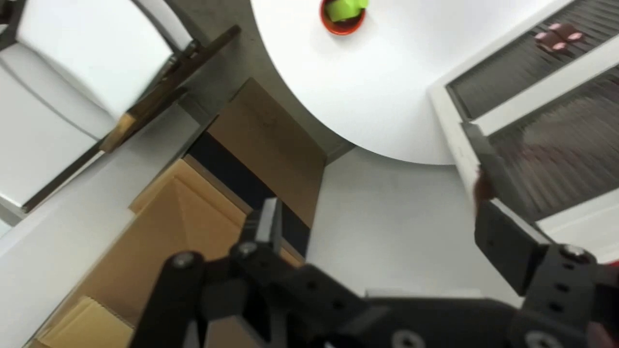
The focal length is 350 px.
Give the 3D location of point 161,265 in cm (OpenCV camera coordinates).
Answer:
(-40.7, 24.5, 96.3)

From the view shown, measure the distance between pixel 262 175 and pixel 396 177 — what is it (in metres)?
0.518

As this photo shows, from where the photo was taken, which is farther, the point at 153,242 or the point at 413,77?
the point at 153,242

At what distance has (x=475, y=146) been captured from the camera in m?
0.558

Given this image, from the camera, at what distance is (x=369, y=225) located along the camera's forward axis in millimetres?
1184

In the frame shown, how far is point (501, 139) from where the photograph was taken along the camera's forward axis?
541 mm

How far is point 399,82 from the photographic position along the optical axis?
831mm

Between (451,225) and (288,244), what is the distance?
1.938ft

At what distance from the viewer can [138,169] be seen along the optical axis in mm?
1530

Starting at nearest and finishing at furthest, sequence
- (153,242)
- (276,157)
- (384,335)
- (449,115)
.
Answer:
(384,335) → (449,115) → (153,242) → (276,157)

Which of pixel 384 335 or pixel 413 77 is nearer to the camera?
pixel 384 335

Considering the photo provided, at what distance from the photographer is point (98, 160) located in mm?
1454

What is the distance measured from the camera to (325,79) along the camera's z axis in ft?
2.816

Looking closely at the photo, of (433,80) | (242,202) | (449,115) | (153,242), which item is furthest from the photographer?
(242,202)

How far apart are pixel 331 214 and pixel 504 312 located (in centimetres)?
134.6

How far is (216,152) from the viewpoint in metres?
1.294

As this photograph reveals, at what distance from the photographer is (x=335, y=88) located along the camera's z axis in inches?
34.11

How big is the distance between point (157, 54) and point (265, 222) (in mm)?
1294

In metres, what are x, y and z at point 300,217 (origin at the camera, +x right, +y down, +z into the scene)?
(-0.046, 0.169, 1.426)

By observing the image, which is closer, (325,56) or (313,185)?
(325,56)

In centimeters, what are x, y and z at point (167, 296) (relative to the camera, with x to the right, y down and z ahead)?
(-3.8, 3.2, 9.3)

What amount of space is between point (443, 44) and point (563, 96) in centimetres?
31.8

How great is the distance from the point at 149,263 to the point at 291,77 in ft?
2.008
